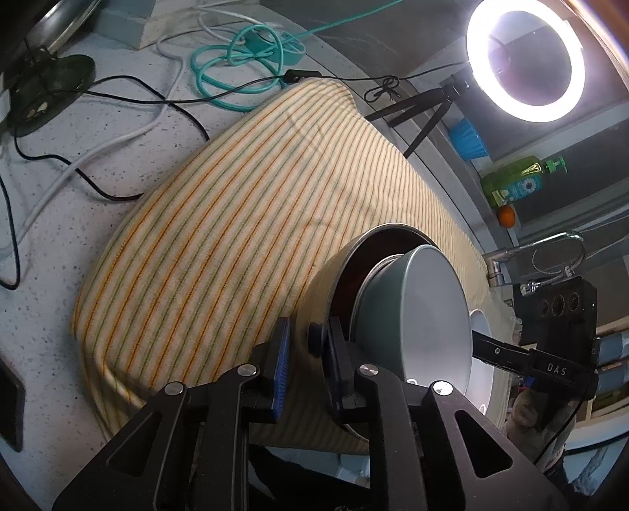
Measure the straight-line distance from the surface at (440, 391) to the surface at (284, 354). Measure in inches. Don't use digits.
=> two inches
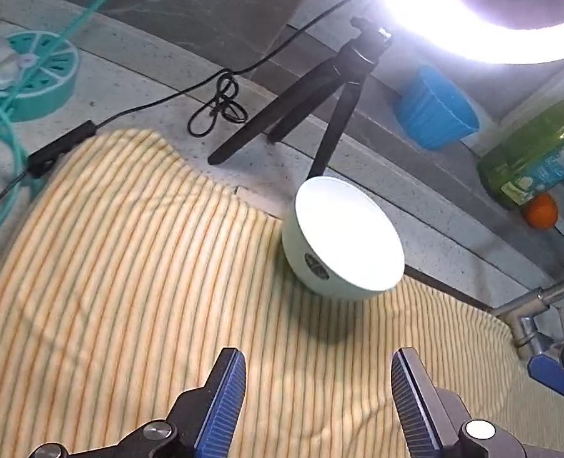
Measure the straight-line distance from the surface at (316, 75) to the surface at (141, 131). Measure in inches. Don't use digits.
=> six inches
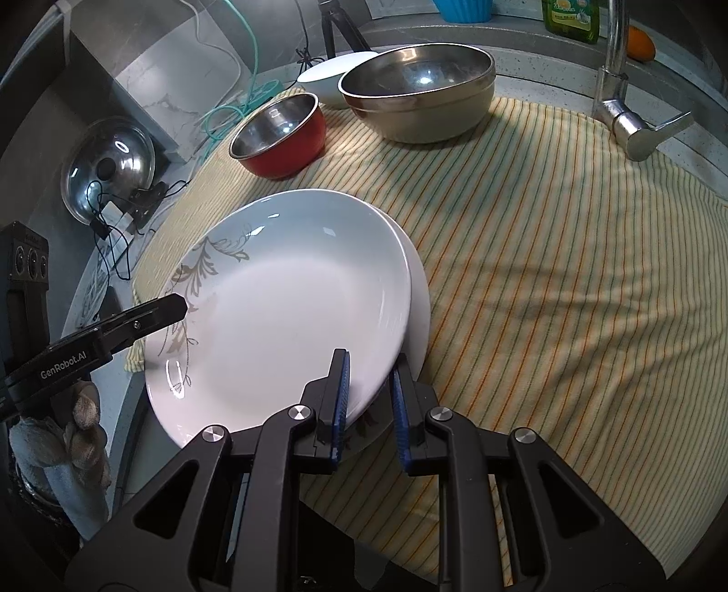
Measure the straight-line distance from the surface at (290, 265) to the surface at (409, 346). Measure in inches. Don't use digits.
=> four inches
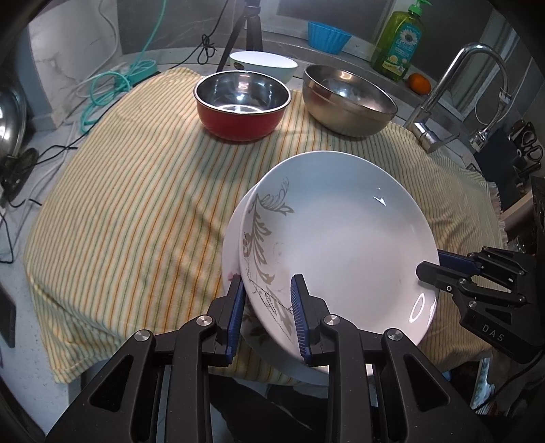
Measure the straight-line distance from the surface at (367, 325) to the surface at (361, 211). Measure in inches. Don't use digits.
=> four inches
